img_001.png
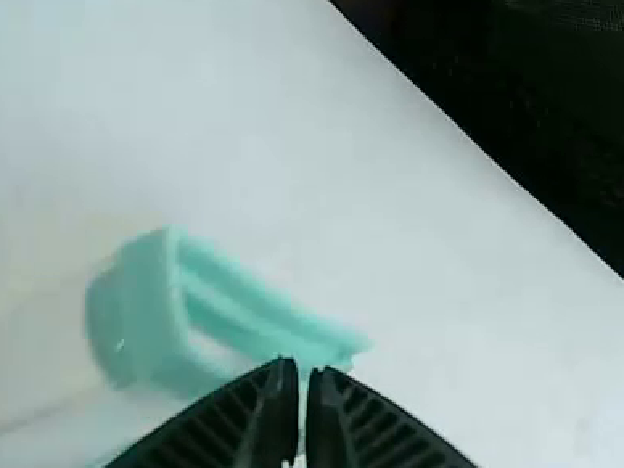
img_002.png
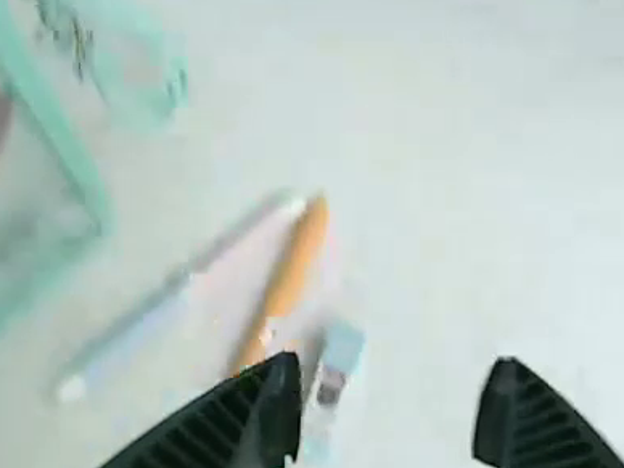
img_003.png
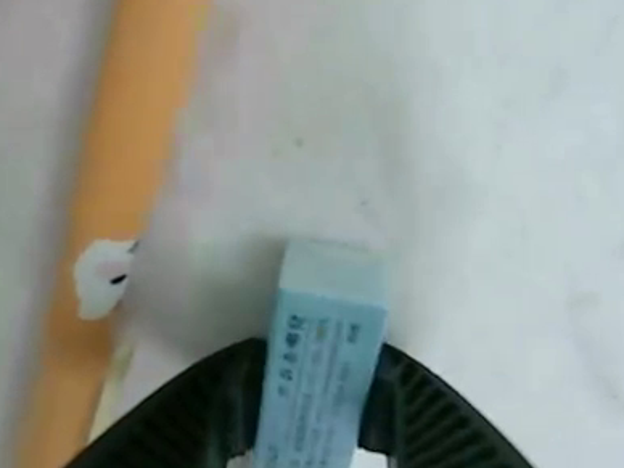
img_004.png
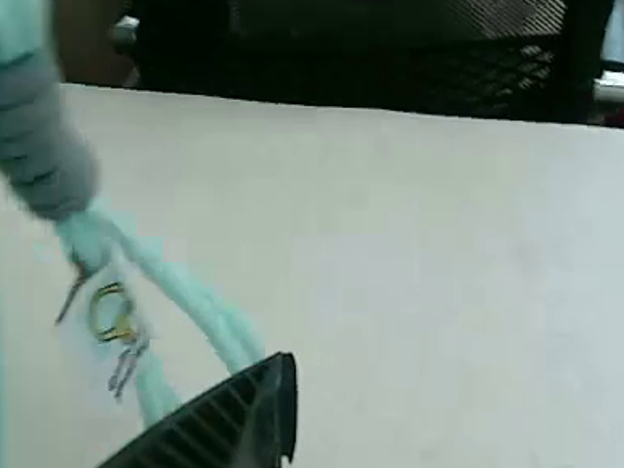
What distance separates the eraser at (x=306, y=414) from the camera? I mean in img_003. About 0.124 m from the camera.
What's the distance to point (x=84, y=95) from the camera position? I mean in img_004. 0.504 m, roughly.
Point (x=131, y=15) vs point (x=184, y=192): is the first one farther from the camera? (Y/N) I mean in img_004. Y
